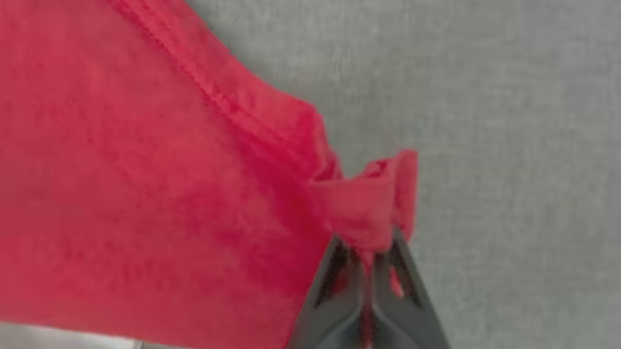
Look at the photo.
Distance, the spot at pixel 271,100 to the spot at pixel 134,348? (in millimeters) 105 millimeters
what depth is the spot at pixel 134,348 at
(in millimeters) 178 millimeters
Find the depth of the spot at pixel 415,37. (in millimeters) 162 millimeters
